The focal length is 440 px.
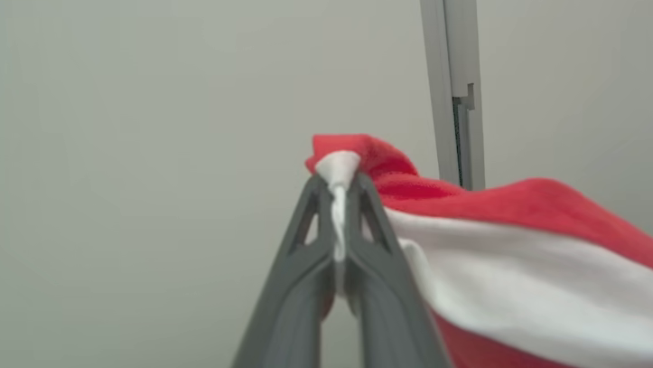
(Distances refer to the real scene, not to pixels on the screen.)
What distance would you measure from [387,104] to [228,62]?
0.187 m

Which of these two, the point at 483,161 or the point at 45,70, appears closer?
the point at 45,70

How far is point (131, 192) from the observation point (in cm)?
50.2

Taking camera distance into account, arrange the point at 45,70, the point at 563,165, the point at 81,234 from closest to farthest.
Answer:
1. the point at 45,70
2. the point at 81,234
3. the point at 563,165

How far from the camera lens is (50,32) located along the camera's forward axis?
0.426m

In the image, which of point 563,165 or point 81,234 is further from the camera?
point 563,165

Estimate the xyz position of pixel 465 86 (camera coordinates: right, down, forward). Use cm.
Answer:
(17.3, -12.1, 53.6)

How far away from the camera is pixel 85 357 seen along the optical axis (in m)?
0.575

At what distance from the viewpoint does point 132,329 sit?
57.2 cm

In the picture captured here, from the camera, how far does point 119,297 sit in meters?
0.551

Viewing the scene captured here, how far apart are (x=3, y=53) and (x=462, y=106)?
49.7 cm

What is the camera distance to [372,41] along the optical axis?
48.7 cm

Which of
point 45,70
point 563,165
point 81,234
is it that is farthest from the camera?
point 563,165

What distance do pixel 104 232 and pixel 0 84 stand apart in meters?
0.184

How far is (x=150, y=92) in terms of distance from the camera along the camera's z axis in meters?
0.465

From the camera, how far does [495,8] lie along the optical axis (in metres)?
0.501

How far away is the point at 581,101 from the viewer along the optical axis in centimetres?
57.3

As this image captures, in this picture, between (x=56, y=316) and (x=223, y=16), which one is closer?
(x=223, y=16)

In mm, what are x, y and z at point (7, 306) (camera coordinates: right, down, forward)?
(-366, 141, 528)

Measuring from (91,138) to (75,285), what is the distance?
0.182 metres

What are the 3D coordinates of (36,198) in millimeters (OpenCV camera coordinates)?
(-309, 15, 486)

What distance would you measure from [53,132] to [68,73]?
0.210 ft

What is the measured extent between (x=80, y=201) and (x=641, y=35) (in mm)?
722
